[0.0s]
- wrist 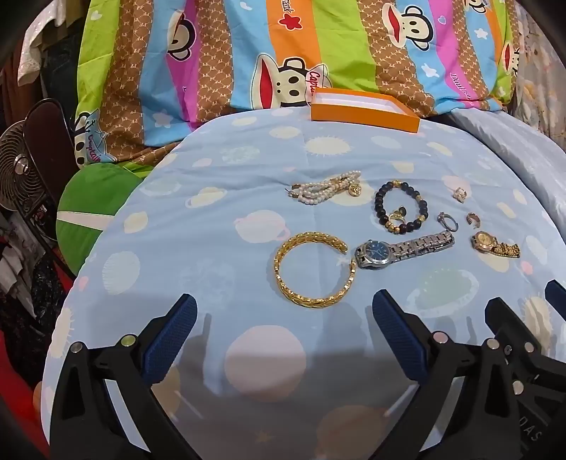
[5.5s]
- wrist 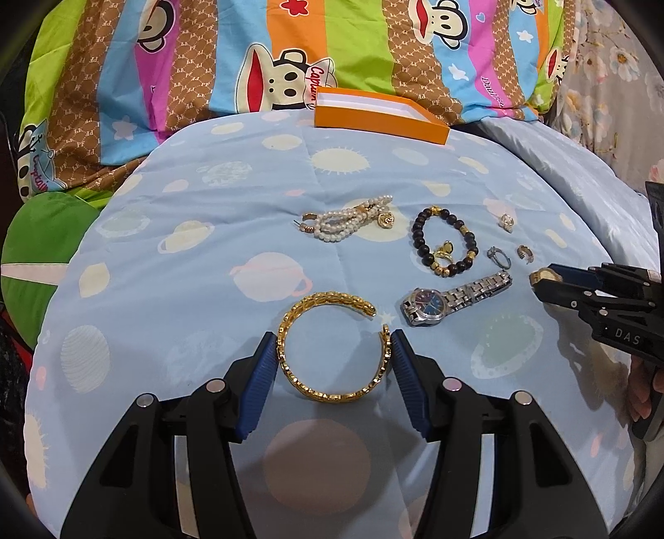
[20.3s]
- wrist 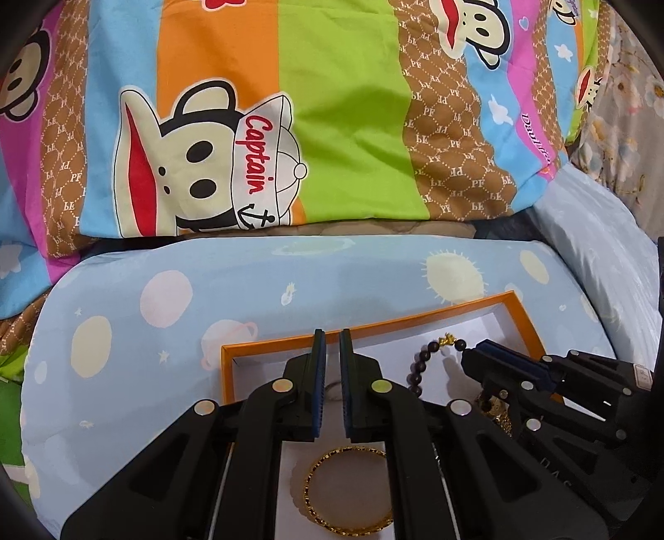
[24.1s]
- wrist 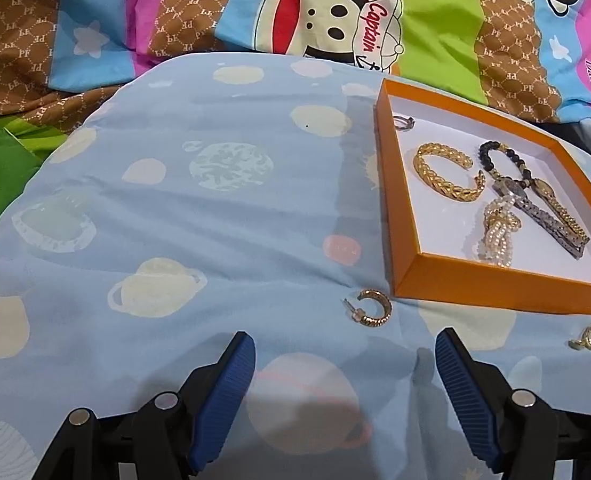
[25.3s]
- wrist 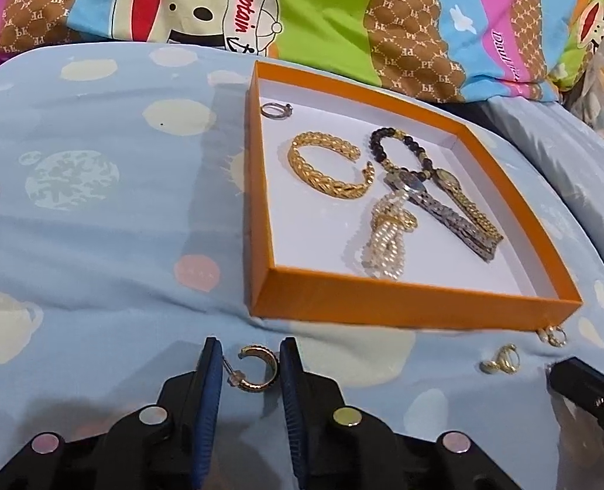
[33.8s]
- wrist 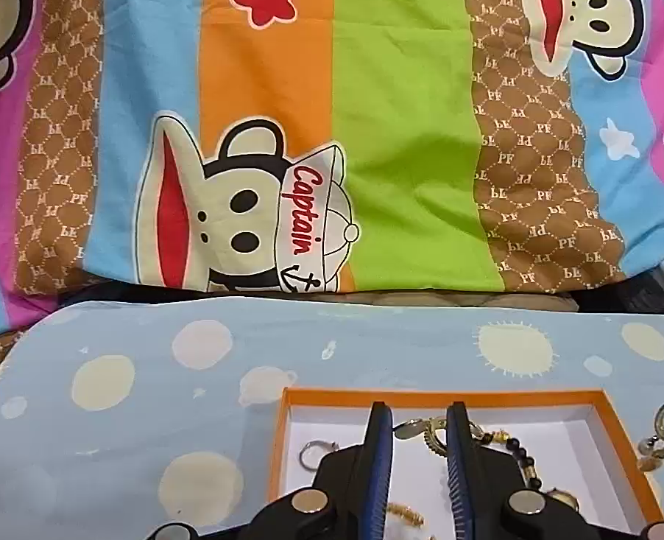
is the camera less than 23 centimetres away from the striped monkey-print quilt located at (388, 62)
No

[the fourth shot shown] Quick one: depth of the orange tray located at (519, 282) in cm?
12.9 centimetres

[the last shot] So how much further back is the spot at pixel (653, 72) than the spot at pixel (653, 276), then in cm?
6.3 centimetres

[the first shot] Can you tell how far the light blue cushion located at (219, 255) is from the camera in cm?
16.6 centimetres

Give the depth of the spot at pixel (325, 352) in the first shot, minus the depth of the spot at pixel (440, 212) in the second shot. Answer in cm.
-9.3 centimetres

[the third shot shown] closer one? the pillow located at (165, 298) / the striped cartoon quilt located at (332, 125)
The pillow

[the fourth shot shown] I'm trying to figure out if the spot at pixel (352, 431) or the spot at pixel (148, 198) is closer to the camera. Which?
The spot at pixel (352, 431)

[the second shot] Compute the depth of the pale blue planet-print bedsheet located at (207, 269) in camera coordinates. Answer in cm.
15.1 centimetres

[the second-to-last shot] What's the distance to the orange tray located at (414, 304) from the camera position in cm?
14.2 centimetres

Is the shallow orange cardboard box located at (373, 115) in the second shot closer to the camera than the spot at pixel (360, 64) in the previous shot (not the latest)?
Yes

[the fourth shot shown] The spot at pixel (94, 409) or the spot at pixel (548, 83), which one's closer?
The spot at pixel (94, 409)

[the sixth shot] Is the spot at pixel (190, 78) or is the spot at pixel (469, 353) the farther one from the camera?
The spot at pixel (190, 78)

